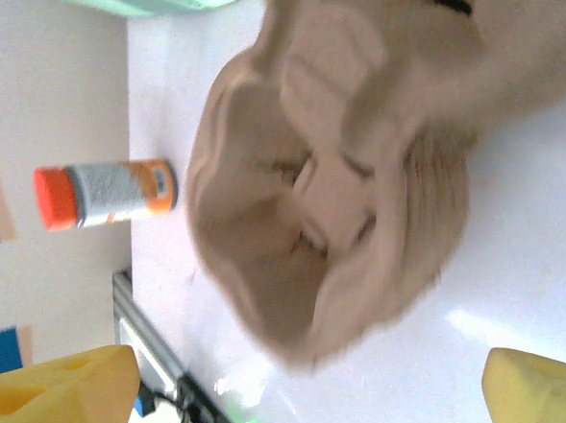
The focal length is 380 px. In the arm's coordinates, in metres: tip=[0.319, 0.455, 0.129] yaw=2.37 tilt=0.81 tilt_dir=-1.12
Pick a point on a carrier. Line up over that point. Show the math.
Carrier: pixel (327, 183)
Going straight down, the gripper lands at: (483, 266)
Gap right in the image ~ -0.056 m
Gap up in the image ~ 0.036 m
Image right, in the arm's axes = (cos(yaw), sin(yaw)) = (cos(2.37), sin(2.37)) = (-0.717, 0.697)
Image up, in the arm's axes = (-sin(yaw), cos(yaw)) = (-0.697, -0.717)
Move = gap right * image right + gap up * image up = -0.056 * (-0.717, 0.697) + 0.036 * (-0.697, -0.717) = (0.015, -0.065) m
Target = tip + move = (0.319, 0.455) + (0.015, -0.065) = (0.334, 0.390) m
Length of the move = sqrt(0.015**2 + (-0.065)**2) = 0.067 m
Lined up already (within 0.02 m)? 0.067 >= 0.02, so no
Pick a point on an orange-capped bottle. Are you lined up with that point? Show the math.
Orange-capped bottle: pixel (107, 195)
Going straight down, the gripper lands at: (483, 266)
Gap right in the image ~ -0.289 m
Gap up in the image ~ 0.013 m
Image right, in the arm's axes = (cos(yaw), sin(yaw)) = (cos(2.37), sin(2.37)) = (-0.717, 0.697)
Image up, in the arm's axes = (-sin(yaw), cos(yaw)) = (-0.697, -0.717)
Move = gap right * image right + gap up * image up = -0.289 * (-0.717, 0.697) + 0.013 * (-0.697, -0.717) = (0.198, -0.211) m
Target = tip + move = (0.319, 0.455) + (0.198, -0.211) = (0.517, 0.244) m
Length of the move = sqrt(0.198**2 + (-0.211)**2) = 0.289 m
Lined up (within 0.02 m)? 0.289 >= 0.02, so no
